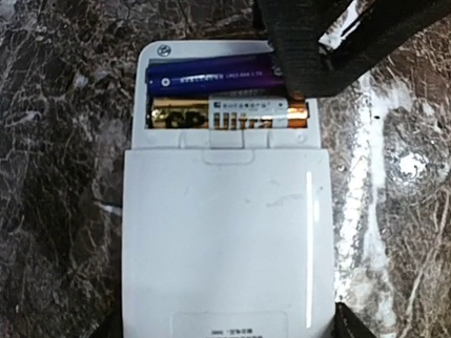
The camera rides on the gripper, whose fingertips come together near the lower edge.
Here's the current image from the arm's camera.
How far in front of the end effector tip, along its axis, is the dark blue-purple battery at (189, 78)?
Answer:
about 3.4 cm
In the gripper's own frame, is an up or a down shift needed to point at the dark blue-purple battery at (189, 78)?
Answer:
up
